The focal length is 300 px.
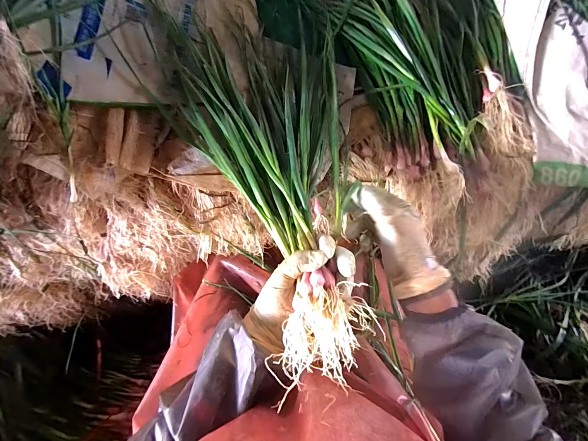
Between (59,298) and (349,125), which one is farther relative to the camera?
(59,298)

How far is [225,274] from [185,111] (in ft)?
0.853

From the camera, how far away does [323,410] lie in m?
0.229

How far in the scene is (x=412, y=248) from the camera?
0.306m

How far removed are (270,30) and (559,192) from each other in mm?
514

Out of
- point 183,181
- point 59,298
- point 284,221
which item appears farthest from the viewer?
point 59,298

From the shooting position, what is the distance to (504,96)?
1.367 feet

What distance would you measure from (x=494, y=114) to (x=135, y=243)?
551 mm

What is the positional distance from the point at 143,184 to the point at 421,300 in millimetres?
375

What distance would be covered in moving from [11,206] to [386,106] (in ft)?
1.700

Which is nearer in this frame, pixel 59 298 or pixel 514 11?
pixel 514 11

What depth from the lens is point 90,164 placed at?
0.346 m

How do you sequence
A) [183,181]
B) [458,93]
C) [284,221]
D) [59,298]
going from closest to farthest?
[284,221]
[183,181]
[458,93]
[59,298]

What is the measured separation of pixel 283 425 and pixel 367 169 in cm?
33.1

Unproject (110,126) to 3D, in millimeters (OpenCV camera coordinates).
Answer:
(-222, -114, 359)

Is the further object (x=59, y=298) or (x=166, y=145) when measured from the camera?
(x=59, y=298)

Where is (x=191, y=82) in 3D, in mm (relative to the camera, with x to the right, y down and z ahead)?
(-132, -178, 381)

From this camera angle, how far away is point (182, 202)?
0.407 metres

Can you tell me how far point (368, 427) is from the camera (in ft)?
0.767

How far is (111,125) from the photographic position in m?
0.360

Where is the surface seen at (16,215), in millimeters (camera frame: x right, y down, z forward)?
(-365, -7, 390)

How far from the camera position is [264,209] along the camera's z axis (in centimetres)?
33.5

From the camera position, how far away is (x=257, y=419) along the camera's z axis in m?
0.269
